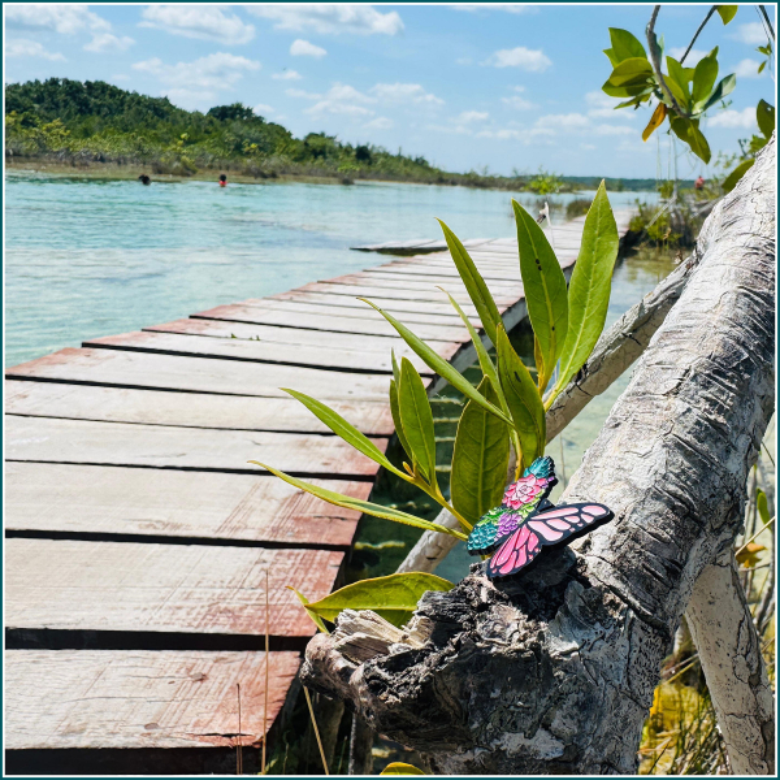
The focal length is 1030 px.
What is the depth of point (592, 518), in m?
0.553
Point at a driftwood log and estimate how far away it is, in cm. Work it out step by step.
Pixel: (615, 577)
Opposite edges: (449, 770), (771, 146)
Size in the image = √((771 − 449)² + (770 − 146)²) = 702 px
Physical size ≈ 38.0 cm
Depth = focal length × physical size ÷ size in the image = 1030 × 38.0 ÷ 702 = 55.8 cm
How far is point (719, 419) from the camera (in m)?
0.594
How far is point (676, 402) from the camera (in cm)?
59.9
